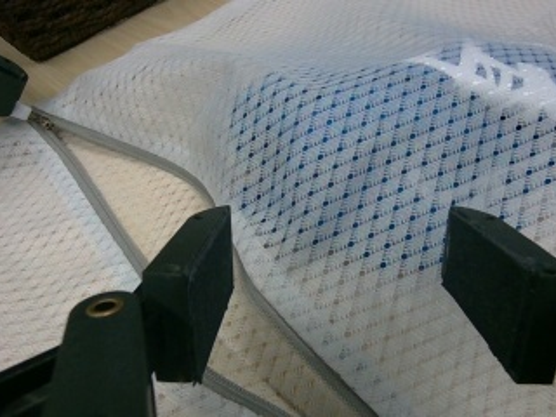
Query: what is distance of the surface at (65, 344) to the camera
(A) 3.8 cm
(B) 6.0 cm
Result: B
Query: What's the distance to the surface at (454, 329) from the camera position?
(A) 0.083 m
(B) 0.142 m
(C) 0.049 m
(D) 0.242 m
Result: B
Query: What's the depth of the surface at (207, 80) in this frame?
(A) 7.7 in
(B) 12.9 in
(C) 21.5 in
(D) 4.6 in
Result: A
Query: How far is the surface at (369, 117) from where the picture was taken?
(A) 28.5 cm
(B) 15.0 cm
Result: B
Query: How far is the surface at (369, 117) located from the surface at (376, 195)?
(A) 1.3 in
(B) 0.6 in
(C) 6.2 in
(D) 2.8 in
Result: A
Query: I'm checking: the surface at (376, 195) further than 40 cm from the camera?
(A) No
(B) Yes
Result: A
